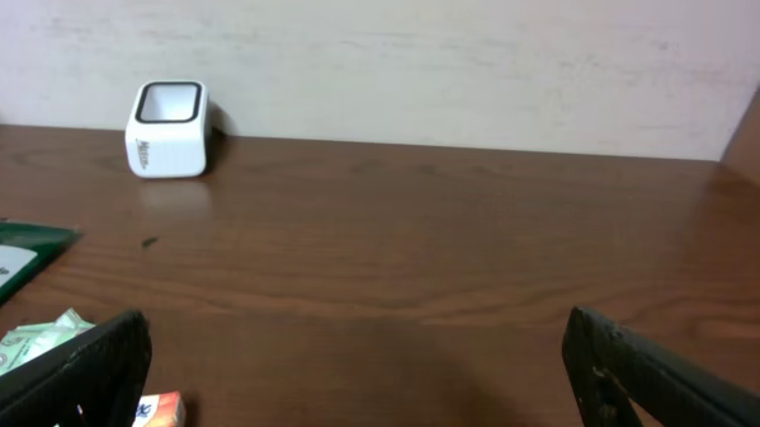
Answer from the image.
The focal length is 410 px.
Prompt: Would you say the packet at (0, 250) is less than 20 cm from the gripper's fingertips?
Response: no

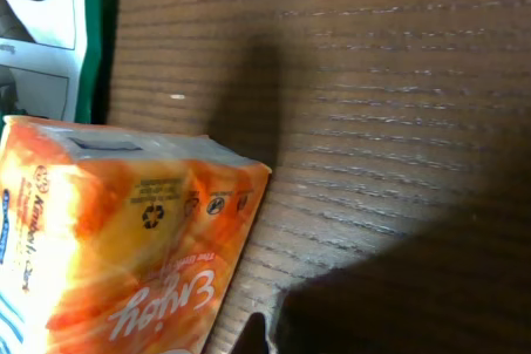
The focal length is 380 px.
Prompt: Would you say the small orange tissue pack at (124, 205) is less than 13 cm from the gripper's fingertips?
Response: yes

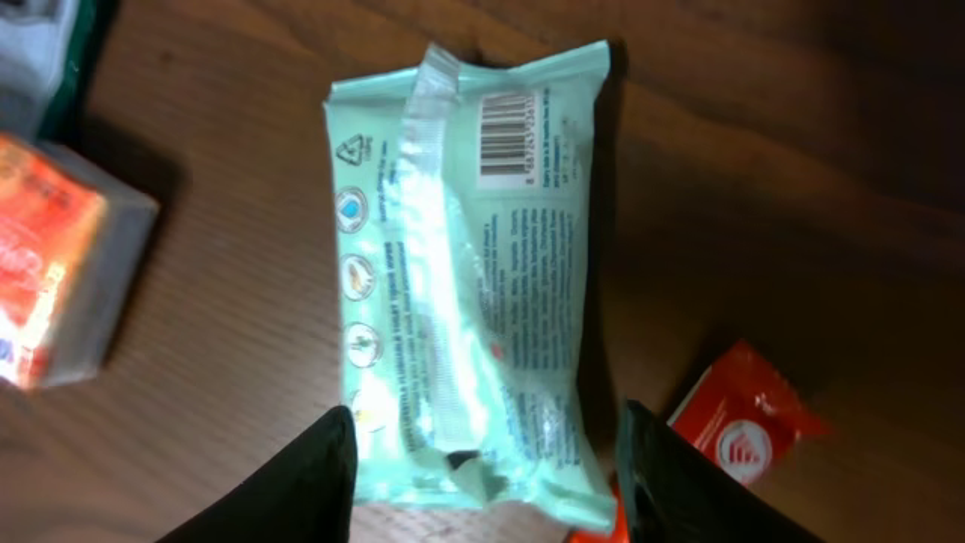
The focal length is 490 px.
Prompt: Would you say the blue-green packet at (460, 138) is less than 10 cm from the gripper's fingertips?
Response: yes

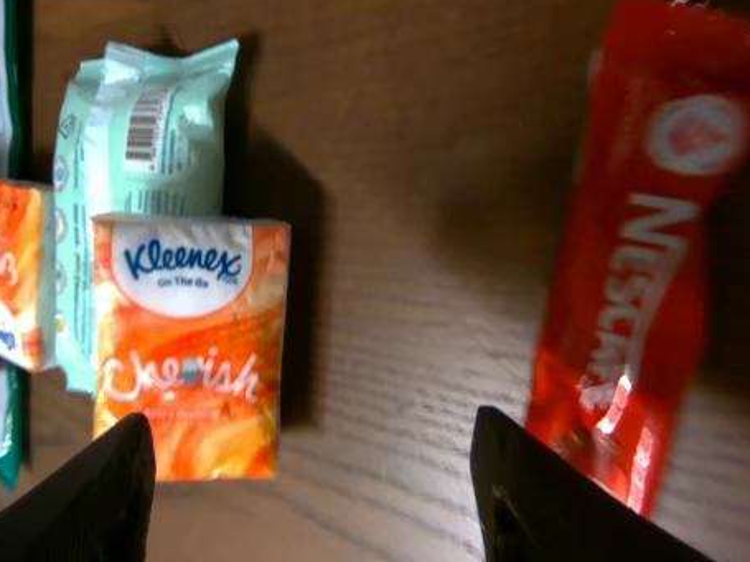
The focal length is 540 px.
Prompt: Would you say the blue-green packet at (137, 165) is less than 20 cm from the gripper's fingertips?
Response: yes

